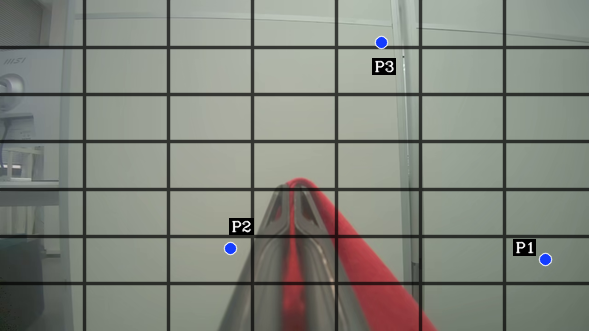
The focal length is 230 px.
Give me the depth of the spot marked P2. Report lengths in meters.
0.607
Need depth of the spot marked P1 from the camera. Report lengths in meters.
0.719
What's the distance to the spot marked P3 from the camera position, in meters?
0.669
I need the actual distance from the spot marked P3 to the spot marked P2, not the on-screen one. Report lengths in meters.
0.728
